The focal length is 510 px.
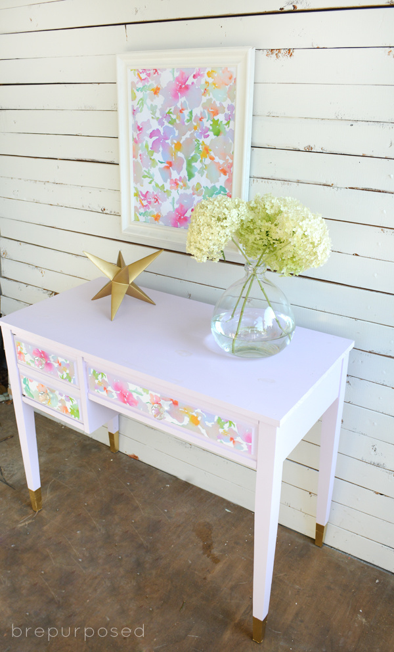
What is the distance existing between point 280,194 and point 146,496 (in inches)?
48.7

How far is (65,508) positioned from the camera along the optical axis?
75.7 inches

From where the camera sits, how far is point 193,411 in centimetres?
129

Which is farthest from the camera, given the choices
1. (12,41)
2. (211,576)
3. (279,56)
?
(12,41)

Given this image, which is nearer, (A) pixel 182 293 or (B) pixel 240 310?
(B) pixel 240 310

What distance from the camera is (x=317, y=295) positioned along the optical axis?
1.55m

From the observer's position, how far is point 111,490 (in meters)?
2.02

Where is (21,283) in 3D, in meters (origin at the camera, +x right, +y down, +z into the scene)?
(-0.83, -0.20, 2.42)

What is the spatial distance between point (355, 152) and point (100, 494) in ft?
4.97

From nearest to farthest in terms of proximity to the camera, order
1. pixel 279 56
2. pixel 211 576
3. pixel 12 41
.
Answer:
pixel 279 56
pixel 211 576
pixel 12 41

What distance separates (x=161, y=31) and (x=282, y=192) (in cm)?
64

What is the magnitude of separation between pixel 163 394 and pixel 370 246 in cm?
70

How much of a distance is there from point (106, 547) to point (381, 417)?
1015 mm

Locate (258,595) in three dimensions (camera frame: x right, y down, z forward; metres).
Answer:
(0.16, 0.72, 1.36)

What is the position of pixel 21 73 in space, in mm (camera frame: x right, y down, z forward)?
(-697, -1004, 2033)

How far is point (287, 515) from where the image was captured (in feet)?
6.03

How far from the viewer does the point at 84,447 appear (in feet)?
7.50

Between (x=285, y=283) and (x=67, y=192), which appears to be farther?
(x=67, y=192)

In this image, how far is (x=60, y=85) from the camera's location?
1.91 meters

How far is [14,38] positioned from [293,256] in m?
1.55

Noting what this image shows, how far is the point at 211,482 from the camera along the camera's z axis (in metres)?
1.99

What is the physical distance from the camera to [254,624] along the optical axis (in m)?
1.41
